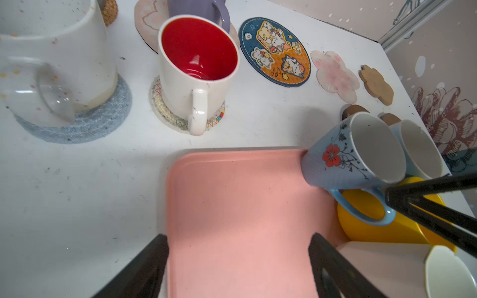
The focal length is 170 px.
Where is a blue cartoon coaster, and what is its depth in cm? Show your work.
Position in the image: (274, 51)
Edges: (243, 23), (306, 80)
Size in the image = sqrt((306 - 243)^2 + (80 - 23)^2) = 85 px
Physical size ≈ 17.7 cm
Depth = focal length * physical size / size in the image = 170 * 17.7 / 85 = 35.4 cm
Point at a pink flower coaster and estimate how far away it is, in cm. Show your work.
Position in the image: (338, 81)
Edges: (313, 50), (356, 101)
Size in the image = sqrt((356 - 313)^2 + (101 - 50)^2) = 67 px
Physical size ≈ 15.9 cm
Depth = focal length * physical size / size in the image = 170 * 15.9 / 67 = 40.3 cm
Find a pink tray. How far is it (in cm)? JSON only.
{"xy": [247, 213], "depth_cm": 21.5}
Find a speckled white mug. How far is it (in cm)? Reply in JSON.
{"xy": [58, 75], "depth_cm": 13.0}
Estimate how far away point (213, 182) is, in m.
0.213
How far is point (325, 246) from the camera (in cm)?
8.1
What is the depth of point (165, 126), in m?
0.220
